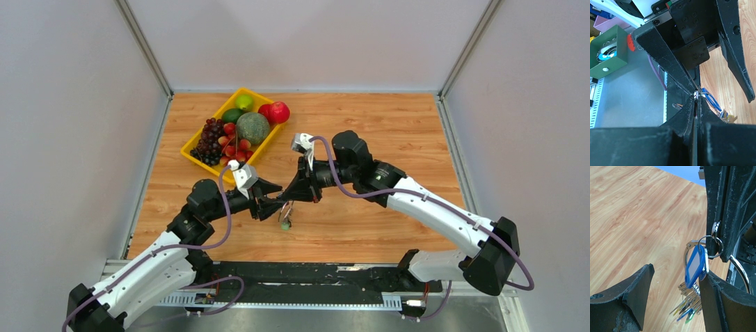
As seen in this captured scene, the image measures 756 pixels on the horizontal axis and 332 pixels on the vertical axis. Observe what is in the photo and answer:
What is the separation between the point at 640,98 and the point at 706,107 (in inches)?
19.04

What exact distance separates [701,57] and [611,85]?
22.85 inches

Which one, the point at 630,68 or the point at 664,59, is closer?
the point at 664,59

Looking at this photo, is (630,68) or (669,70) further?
(630,68)

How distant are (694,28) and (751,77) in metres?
0.290

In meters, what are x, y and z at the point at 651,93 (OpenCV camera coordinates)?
(-0.074, 0.036, 0.544)

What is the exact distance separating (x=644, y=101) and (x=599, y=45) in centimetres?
45.6

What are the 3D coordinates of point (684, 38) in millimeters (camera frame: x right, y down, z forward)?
(13, -47, 158)

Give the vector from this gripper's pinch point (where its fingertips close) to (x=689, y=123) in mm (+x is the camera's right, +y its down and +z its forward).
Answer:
(-8, 5, -67)

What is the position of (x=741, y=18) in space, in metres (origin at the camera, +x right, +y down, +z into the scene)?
(0.221, -0.208, 0.445)

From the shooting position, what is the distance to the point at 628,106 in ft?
1.916

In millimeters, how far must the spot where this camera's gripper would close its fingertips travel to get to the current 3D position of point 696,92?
11

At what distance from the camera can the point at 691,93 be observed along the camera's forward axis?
15.9cm

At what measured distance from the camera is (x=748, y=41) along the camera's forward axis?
408 millimetres

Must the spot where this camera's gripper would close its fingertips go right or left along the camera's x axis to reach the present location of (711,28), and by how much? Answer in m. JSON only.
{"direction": "right", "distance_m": 0.024}

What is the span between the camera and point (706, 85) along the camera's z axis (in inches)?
17.19

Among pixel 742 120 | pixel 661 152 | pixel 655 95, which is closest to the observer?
pixel 661 152

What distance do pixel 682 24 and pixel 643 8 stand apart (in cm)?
3.8

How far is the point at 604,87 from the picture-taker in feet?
2.333

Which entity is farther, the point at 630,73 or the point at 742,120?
the point at 630,73

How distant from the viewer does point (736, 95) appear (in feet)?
1.237

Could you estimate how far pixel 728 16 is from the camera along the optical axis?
0.424ft

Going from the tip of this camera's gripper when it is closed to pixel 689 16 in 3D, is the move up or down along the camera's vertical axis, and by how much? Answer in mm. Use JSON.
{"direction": "up", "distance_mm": 81}

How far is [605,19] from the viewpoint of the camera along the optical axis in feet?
2.648

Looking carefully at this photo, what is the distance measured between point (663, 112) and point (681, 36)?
35.9cm

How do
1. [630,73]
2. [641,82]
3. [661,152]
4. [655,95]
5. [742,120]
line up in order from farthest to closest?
1. [630,73]
2. [641,82]
3. [655,95]
4. [742,120]
5. [661,152]

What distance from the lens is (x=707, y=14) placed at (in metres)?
0.143
